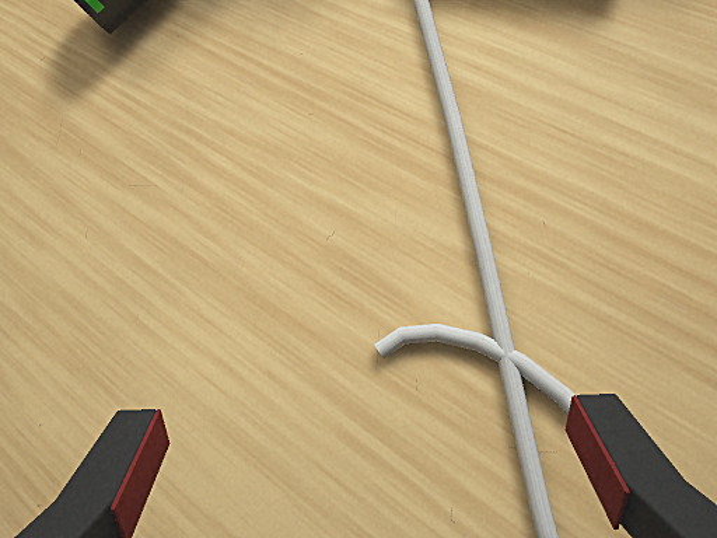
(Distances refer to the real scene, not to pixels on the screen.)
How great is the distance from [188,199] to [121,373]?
6.5 cm

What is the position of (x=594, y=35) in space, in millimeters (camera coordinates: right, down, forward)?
(76, -75, 168)

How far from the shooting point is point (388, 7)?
0.626 feet

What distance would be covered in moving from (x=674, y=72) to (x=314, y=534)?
0.571ft

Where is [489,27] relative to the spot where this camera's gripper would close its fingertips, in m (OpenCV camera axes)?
(0.043, -0.113, 0.072)

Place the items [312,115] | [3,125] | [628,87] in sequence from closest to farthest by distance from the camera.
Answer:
[628,87] < [312,115] < [3,125]

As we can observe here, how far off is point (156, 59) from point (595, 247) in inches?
7.10

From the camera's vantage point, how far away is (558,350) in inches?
5.81

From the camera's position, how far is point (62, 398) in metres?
0.184

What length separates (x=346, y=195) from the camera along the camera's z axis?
0.176 metres

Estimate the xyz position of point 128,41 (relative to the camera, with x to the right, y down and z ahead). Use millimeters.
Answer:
(-96, -95, 219)

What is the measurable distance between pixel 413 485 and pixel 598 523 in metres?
0.048

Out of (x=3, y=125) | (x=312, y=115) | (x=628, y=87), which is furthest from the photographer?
(x=3, y=125)

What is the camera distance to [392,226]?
169mm

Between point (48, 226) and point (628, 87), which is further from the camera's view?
point (48, 226)

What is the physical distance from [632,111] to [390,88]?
3.03 inches

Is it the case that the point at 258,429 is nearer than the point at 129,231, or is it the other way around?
the point at 258,429

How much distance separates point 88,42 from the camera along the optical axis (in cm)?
22.5

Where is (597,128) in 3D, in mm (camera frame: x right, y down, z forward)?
(73, -43, 161)

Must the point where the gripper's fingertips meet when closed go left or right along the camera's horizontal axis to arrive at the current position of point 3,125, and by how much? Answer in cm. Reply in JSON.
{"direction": "left", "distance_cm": 15.4}

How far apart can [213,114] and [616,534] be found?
18.6cm

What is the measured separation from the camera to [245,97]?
0.645ft

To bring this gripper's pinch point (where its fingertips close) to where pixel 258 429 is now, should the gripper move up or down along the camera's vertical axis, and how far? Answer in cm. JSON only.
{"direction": "down", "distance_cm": 1.9}

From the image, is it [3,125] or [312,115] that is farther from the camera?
[3,125]

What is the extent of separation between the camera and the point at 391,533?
0.146 metres

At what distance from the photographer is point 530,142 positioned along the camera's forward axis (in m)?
0.165

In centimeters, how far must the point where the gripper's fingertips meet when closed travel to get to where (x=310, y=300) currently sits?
6.9
